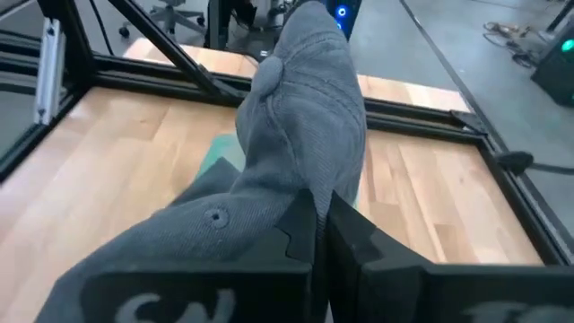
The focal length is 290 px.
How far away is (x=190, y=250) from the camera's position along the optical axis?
89 mm

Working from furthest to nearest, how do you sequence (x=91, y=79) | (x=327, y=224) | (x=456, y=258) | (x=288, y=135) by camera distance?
1. (x=91, y=79)
2. (x=456, y=258)
3. (x=288, y=135)
4. (x=327, y=224)

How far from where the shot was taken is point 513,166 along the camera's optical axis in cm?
50.8

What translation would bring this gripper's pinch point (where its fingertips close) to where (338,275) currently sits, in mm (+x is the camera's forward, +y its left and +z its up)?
(-32, -3, -12)

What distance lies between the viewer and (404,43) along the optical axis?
2.895 meters

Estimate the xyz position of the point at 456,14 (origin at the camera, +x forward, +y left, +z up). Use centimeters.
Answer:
(369.2, -217.7, 184.8)

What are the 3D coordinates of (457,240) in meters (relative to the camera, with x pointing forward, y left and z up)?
(0.414, -0.246, -0.116)

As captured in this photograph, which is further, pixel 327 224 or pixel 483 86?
pixel 483 86

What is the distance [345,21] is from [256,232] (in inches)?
98.10

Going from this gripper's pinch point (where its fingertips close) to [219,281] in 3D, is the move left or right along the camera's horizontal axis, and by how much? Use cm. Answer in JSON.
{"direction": "left", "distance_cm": 1.8}

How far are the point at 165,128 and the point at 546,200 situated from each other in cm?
213.6

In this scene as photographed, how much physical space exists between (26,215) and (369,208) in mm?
441

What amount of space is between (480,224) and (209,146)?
1.422 ft

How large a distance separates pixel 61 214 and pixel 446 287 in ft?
1.426

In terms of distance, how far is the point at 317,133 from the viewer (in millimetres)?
111

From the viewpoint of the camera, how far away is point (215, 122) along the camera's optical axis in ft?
1.630

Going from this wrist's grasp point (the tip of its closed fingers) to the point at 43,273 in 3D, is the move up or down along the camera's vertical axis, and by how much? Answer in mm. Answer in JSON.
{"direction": "down", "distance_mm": 102}

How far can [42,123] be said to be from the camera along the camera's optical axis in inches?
16.80

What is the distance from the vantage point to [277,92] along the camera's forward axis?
11.9 cm

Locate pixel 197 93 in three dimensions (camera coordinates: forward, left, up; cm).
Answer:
(51.5, 15.7, 11.6)

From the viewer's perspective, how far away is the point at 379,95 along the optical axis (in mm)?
613

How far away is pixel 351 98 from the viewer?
0.402ft

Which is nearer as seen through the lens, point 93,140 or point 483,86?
point 93,140

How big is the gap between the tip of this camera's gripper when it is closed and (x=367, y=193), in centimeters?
35.8

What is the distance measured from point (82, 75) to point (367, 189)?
0.509 metres

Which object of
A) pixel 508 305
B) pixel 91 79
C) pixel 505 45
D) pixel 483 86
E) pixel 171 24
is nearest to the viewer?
pixel 508 305

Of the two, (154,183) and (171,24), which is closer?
(154,183)
